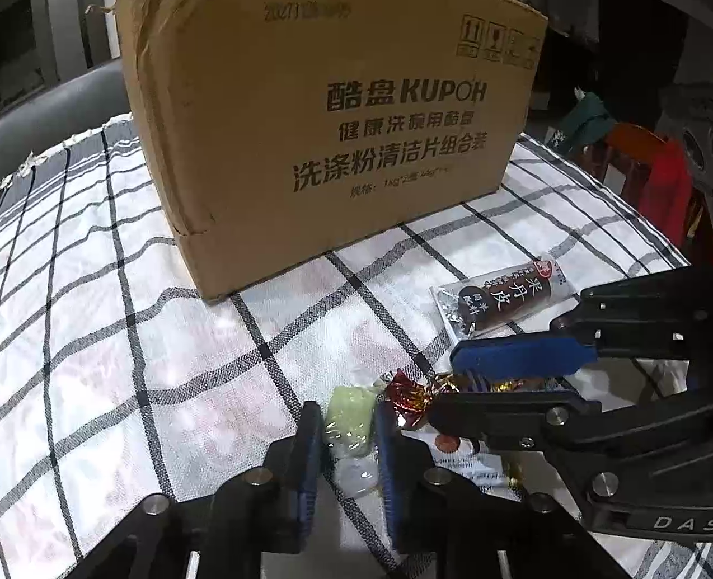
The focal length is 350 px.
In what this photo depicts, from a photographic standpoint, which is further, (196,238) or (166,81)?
(196,238)

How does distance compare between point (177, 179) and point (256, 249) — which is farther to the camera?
point (256, 249)

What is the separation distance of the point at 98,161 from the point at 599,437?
0.467 metres

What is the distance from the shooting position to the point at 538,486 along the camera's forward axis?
0.353 feet

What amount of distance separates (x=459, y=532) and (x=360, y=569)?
2.26 inches

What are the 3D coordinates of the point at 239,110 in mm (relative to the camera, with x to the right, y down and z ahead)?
(-40, -63, 103)

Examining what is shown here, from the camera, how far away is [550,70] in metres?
2.555

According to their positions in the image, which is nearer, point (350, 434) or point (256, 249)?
point (350, 434)

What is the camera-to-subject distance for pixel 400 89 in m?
0.136

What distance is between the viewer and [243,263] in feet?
0.503

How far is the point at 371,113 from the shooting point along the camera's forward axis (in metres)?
0.137

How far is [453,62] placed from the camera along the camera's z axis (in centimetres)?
13.8

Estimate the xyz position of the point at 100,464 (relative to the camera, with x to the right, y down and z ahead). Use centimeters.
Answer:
(-10.7, 6.9, 9.9)

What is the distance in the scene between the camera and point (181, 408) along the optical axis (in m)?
0.122

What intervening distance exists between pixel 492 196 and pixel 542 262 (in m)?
0.097

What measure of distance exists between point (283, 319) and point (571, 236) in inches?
8.65

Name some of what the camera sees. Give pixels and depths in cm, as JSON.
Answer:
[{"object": "green candy", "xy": [349, 420], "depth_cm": 11.5}]

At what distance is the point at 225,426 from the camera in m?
0.119
